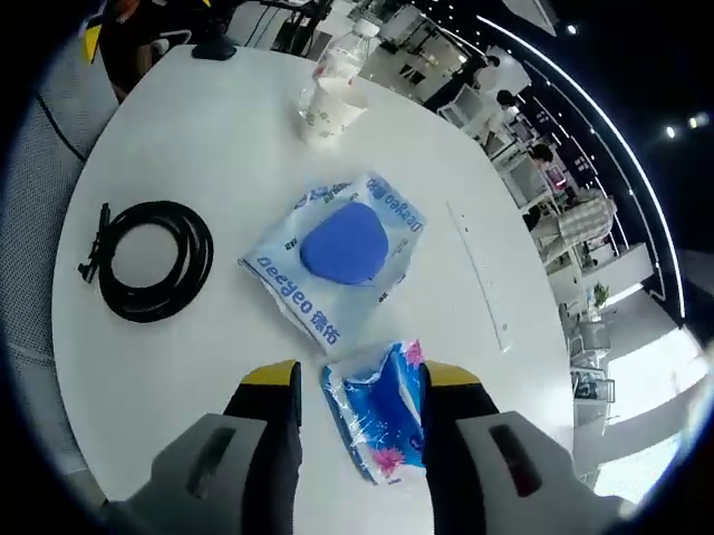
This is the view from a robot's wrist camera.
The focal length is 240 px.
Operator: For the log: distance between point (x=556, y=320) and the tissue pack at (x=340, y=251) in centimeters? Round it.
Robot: 82 cm
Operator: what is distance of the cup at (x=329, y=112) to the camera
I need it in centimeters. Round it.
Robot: 24 cm
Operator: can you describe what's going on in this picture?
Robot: a two-fingered gripper is reaching over a white table that holds a few packets, a coiled black cable, a cup and a bottle. behind the table is a bright indoor space with several people and desks, and lines of lights on a dark ceiling.
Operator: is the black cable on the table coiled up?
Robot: yes, it's wound into a loop.
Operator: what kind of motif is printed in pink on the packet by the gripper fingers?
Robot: flower
